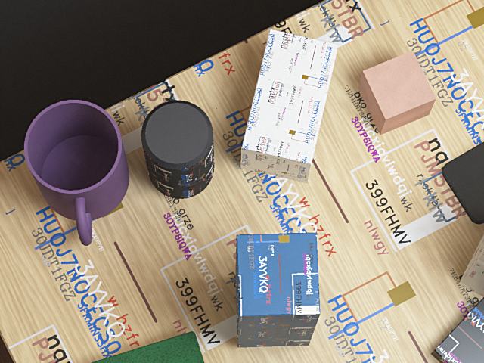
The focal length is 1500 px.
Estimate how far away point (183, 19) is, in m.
2.14
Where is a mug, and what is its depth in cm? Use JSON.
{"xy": [78, 162], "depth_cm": 148.4}
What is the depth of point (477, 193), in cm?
147.6
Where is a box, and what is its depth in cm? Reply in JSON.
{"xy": [277, 289], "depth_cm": 126.9}
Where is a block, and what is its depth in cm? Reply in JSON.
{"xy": [396, 92], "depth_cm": 145.3}
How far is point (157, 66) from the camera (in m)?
2.27
